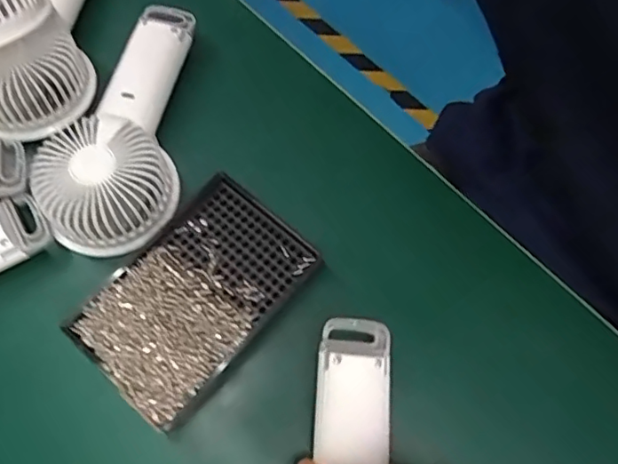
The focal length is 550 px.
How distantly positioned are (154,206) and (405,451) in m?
0.22

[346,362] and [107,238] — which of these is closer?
[346,362]

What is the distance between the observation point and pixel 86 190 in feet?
1.08

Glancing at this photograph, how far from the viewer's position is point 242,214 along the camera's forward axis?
357mm

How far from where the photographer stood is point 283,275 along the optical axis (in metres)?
0.34

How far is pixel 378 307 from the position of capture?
372 mm

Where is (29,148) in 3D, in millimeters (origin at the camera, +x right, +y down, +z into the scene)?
(-194, -58, 379)

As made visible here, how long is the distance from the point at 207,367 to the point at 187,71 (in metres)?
0.21

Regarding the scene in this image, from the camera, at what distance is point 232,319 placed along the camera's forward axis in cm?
32.9

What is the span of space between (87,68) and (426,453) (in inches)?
13.54

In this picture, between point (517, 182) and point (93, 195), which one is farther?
point (517, 182)

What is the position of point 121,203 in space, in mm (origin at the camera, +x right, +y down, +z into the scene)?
(-118, -18, 344)

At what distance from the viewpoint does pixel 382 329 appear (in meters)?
0.32

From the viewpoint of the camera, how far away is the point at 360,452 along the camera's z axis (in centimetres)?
29.4

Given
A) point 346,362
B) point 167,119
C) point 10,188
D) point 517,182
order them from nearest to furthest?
1. point 346,362
2. point 10,188
3. point 167,119
4. point 517,182

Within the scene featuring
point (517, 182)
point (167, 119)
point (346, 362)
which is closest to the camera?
point (346, 362)

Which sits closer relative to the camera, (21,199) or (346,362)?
(346,362)

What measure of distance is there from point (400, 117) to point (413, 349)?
4.862 feet

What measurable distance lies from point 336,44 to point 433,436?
3.765ft

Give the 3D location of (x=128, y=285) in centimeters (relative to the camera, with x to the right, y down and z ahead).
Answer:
(-10.8, 3.2, 32.7)

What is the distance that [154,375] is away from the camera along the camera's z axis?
0.31 m

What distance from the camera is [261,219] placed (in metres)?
0.36

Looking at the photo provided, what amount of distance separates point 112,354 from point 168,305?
41 millimetres
